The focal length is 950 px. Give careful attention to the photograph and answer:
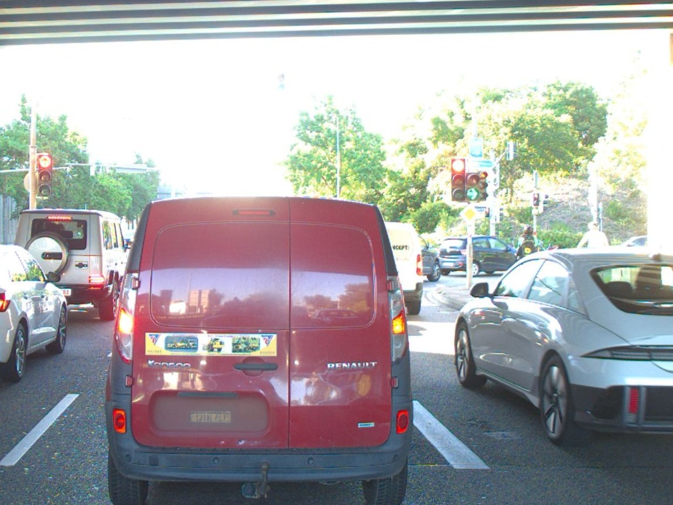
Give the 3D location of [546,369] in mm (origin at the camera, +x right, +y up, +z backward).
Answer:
(1717, -916, -7960)

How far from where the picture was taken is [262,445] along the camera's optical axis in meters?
4.99

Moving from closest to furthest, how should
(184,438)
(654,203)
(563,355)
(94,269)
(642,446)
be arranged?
(184,438)
(642,446)
(563,355)
(94,269)
(654,203)

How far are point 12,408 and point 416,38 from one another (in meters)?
12.5

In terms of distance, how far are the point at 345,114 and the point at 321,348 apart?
2709 inches

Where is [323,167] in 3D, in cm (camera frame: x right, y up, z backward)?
(-103, 637, -7447)

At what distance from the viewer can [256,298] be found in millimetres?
5044

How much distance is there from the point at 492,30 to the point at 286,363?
14.8m

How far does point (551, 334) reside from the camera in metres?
7.88

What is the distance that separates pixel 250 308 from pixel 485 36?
14.9 meters

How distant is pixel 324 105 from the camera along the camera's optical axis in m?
75.0

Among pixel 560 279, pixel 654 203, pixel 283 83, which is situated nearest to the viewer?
pixel 560 279

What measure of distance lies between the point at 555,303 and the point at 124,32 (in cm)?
1230

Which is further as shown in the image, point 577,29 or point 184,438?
point 577,29

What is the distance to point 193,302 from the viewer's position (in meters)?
5.01

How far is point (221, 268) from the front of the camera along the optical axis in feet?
16.6

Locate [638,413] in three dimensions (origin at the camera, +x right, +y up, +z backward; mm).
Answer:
(2006, -1024, -6524)

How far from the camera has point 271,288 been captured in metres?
5.04

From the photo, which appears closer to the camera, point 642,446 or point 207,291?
point 207,291

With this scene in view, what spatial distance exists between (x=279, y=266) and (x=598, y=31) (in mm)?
15081

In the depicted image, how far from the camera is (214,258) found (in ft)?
16.5

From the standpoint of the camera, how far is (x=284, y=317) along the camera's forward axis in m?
5.03
